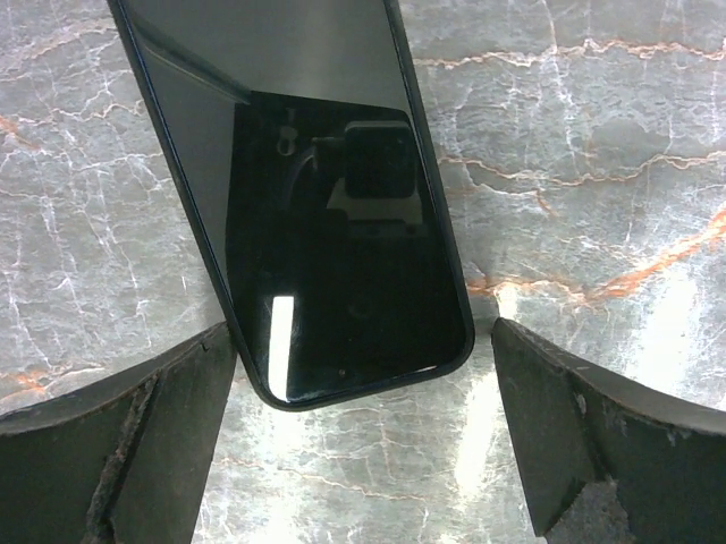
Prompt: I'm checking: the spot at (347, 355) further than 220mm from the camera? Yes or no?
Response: No.

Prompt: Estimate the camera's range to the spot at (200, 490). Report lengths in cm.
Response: Around 11.8cm.

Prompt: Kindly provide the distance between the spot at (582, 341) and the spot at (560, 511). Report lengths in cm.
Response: Around 7.1cm.

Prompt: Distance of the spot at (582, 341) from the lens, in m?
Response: Around 0.154m.

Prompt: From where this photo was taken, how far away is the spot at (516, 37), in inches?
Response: Around 5.2in.

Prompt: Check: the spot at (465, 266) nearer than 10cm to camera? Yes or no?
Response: No.

